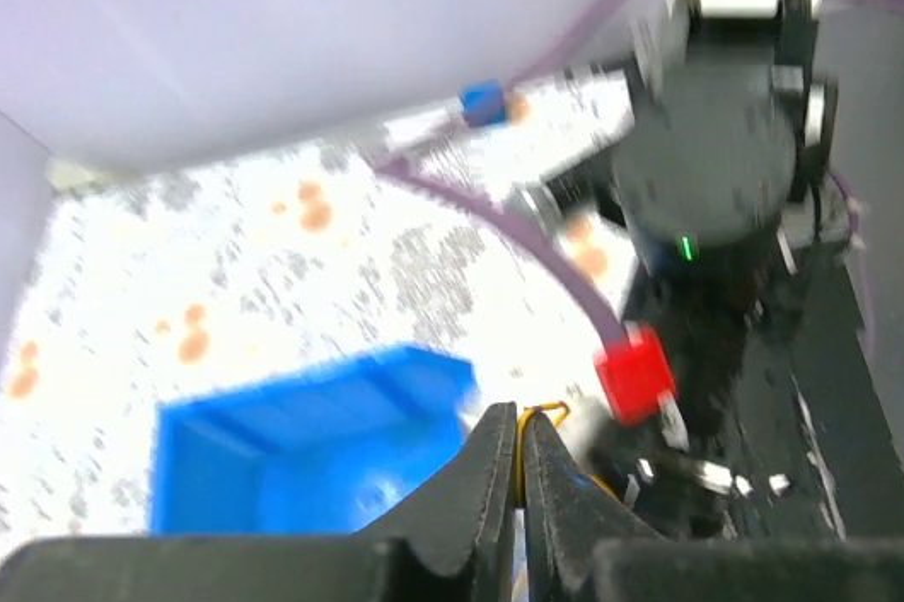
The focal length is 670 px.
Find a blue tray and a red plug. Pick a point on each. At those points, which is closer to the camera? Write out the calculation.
Blue tray: at (309, 452), depth ≈ 58.4 cm
Red plug: at (635, 376), depth ≈ 19.9 cm
Comparison: 19.9 < 58.4
Closer: red plug
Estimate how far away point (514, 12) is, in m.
0.69
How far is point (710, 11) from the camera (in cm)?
28.7
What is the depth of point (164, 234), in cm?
75.2
